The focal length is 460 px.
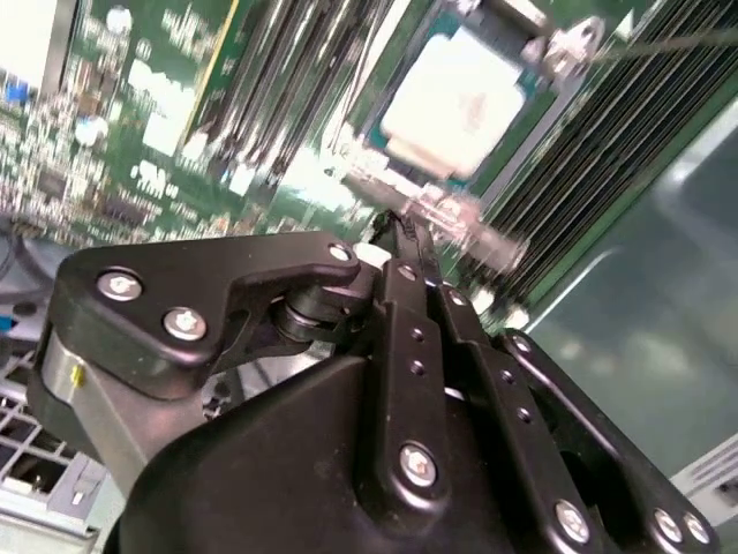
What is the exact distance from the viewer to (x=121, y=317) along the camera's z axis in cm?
6.8

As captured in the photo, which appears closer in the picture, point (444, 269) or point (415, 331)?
point (415, 331)

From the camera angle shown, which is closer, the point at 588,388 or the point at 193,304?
the point at 193,304

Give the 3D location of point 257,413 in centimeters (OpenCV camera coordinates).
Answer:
(-1.7, 2.2, 7.0)

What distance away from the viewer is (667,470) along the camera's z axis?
13.7cm

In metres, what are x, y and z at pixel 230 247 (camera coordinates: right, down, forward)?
(-0.029, -0.005, 0.098)

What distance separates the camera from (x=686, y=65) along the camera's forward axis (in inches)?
6.67

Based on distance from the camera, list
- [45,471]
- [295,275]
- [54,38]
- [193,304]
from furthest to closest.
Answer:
1. [45,471]
2. [54,38]
3. [295,275]
4. [193,304]

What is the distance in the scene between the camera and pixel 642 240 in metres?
0.188

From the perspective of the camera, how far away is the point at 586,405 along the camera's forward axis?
109 millimetres

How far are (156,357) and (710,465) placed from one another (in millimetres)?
147

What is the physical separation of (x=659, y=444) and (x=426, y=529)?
117mm

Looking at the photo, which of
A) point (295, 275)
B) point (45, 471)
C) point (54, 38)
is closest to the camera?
point (295, 275)

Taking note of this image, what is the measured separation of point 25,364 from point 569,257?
274 mm

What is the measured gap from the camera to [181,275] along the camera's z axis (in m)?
0.083

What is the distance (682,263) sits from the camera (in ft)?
0.547

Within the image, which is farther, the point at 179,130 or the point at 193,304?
the point at 179,130

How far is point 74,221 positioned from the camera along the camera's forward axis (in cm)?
21.0

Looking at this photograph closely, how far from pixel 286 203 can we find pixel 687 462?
0.172 meters

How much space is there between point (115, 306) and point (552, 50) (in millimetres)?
167

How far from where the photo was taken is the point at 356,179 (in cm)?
19.7

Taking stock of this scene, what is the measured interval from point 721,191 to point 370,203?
135 mm

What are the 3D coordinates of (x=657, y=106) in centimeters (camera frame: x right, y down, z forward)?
(11.4, -6.5, 17.7)
